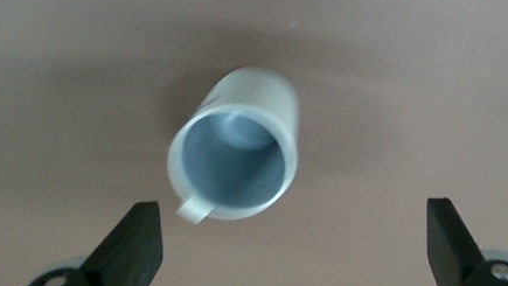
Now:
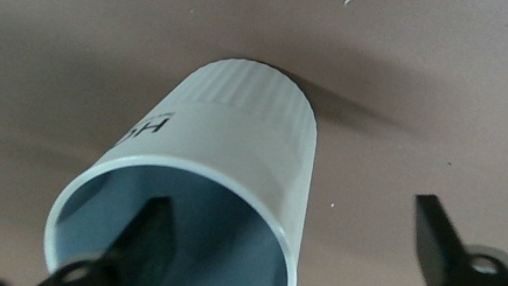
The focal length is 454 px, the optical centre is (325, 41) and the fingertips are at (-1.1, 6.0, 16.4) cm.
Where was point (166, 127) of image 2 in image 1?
[221, 98]
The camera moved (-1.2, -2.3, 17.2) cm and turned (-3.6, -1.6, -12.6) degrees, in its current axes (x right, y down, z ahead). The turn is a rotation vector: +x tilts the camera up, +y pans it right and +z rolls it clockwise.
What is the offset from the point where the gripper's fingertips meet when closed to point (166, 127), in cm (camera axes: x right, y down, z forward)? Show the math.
In image 1: (221, 98)
Lens distortion: small
Without the rotation = (221, 98) rotated by (3.6, 1.6, 12.6) degrees = (228, 47)
Disparity in y = 47 - 127 = -80 px
Pixels from centre = 47 - 41 = 6 px
Depth = (focal length × move down - pixels from centre × move ahead) / disparity = (454 × (-2.3) - 6 × 17.2) / (-80) = (-1044.2 - 103.2) / (-80) = -1147.4 / (-80) = 14.3 cm
Right of the camera = (x - centre x) × depth / focal length = (166 - 325) × 14.3 / 454 = -5.0 cm
Down from the camera = (y - centre y) × depth / focal length = (127 - 41) × 14.3 / 454 = 2.7 cm
Offset = (right, down, depth) - fingertips = (-5.0, 2.7, 14.3) - (-1.1, 6.0, 16.4) = (-3.9, -3.3, -2.1) cm
If I closed now, would that point be between the fingertips? no
